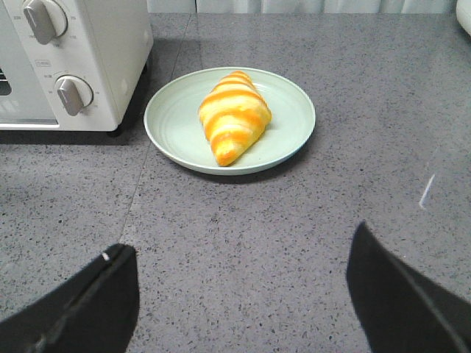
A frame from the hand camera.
Operator: What forward distance along the tool axis separates the fingertips from the bread? Use cm.
Robot: About 28.7 cm.
Operator: Relative to my fingertips, how far to the side is the plate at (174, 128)? Use cm.
Robot: Left by 7.6 cm.
Operator: How far does the TCP still need to travel forward to reach the level of the plate? Use cm.
Robot: About 32.6 cm.
Operator: How much left-right adjustment before the fingers are lined up with the bread? Use cm.
Robot: Left by 0.4 cm.
